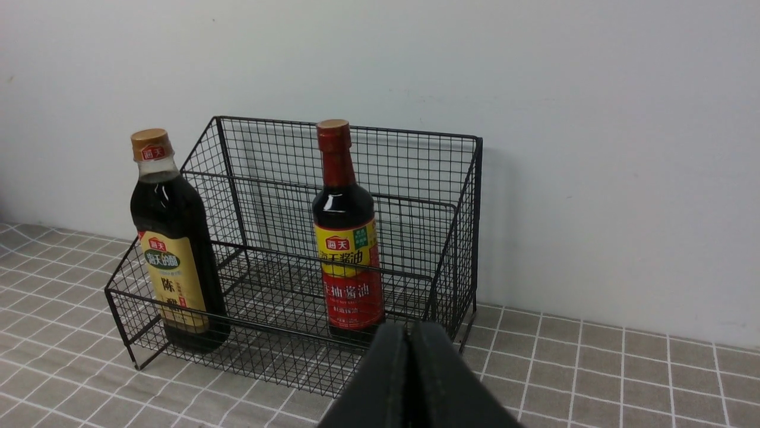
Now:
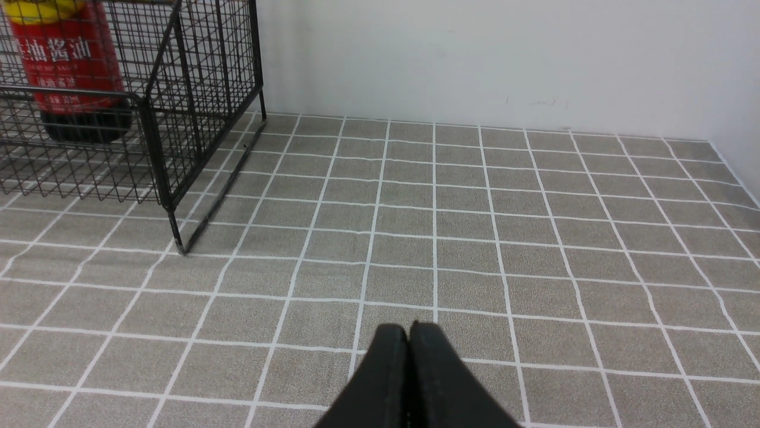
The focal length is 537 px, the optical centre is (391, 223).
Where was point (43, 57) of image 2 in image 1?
[340, 295]
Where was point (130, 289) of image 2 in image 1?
out of view
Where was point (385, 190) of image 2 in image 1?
[576, 405]
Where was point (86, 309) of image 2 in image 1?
out of view
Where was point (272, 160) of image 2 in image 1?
[481, 358]
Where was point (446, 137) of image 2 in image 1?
[634, 347]
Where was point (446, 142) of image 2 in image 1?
[635, 352]
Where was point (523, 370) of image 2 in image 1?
out of view
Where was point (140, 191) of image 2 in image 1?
hidden
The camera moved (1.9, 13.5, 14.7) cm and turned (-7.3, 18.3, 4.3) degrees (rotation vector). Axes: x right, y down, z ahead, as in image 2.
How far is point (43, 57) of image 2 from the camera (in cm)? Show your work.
In image 1: (340, 295)
Lens distortion: small
Without the rotation = (340, 295) rotated by (7.3, -18.3, -4.3) degrees = (160, 239)
Disparity in y = 239 - 57 = 182 px
Pixels from centre = 239 - 223 = 16 px
Depth = (focal length · move down - pixels from centre · move ahead) / disparity = (537 · 13.5 - 16 · 14.7) / 182 = (7249.5 - 235.2) / 182 = 7014.3 / 182 = 38.5 cm
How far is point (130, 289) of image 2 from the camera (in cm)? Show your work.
In image 1: out of view, so can't triangulate
Depth by eye ≈ 35.9 cm
